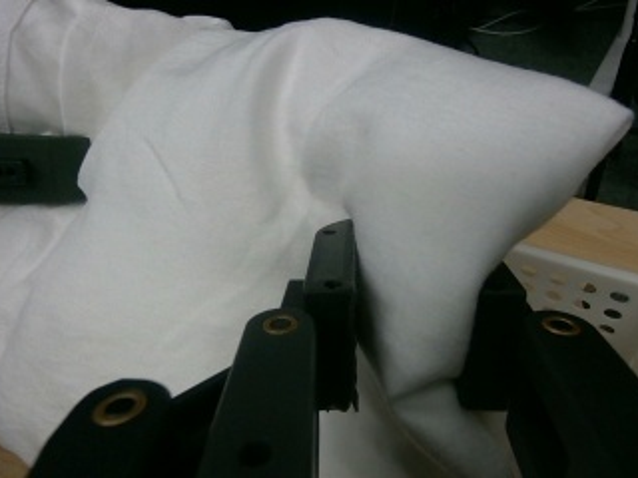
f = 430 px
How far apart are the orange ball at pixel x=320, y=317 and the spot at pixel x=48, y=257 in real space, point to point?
I can't spot any orange ball.
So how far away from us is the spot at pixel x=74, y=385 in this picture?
about 14.1 cm
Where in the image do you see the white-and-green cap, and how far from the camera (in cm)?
I can't answer that: there isn't a white-and-green cap in the photo.
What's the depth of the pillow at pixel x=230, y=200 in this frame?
about 13.7 cm
